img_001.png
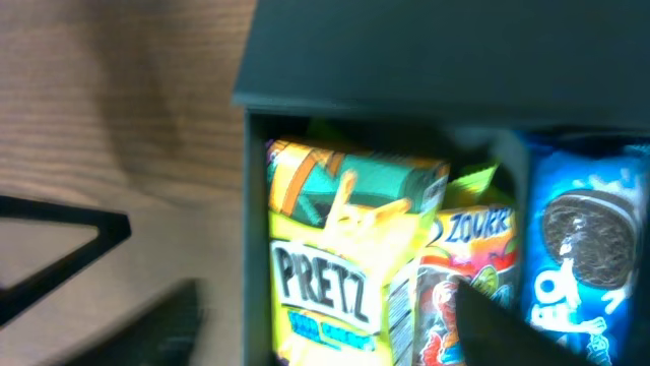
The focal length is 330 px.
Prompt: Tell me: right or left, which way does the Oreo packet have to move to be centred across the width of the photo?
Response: left

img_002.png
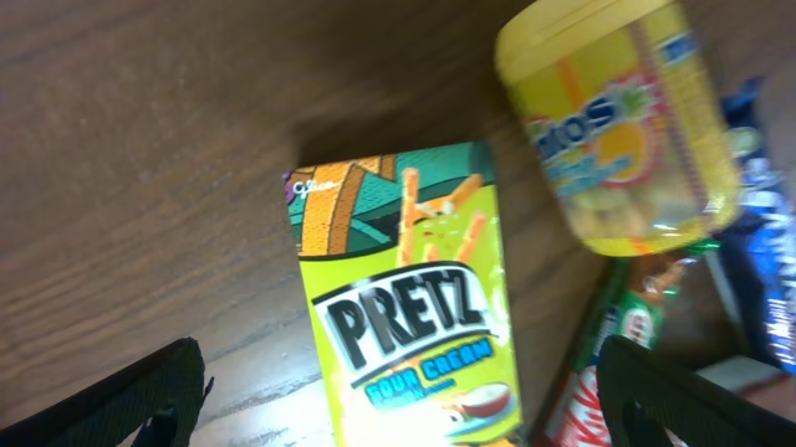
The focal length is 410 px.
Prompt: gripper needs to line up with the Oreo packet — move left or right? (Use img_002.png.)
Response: right

